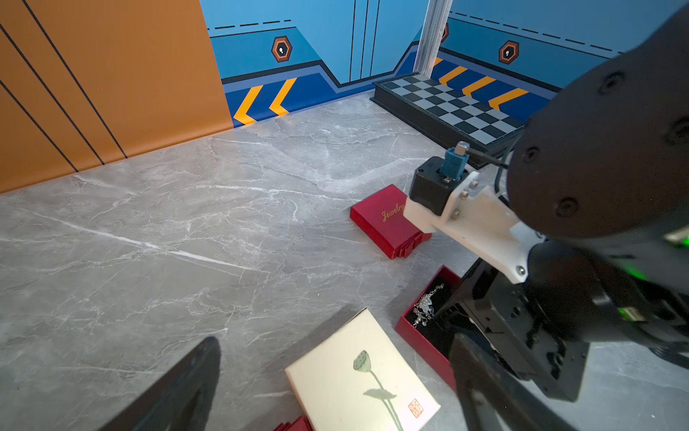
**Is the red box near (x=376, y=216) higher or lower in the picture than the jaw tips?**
In the picture, the red box near (x=376, y=216) appears higher than the jaw tips.

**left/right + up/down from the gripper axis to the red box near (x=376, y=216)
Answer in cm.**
Go 5.4 cm right and 6.8 cm down.

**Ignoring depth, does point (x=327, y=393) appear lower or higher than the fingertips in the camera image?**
Point (x=327, y=393) is lower in the camera image.

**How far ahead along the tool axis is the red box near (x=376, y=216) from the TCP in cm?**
Around 23.0 cm to go.

